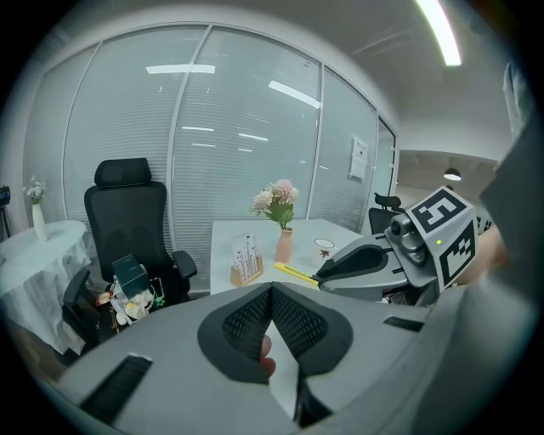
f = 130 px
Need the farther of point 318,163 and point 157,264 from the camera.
Point 318,163.
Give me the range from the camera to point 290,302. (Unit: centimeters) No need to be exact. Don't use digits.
Seven centimetres.
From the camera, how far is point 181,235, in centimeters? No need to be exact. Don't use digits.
Eighty centimetres.
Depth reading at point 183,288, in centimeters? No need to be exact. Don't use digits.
Sixty-three centimetres.
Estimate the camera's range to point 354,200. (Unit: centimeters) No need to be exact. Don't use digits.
One hundred forty-five centimetres.
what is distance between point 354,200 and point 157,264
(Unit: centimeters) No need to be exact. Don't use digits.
Two hundred one centimetres.
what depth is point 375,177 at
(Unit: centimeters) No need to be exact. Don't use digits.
One hundred fifty-five centimetres.
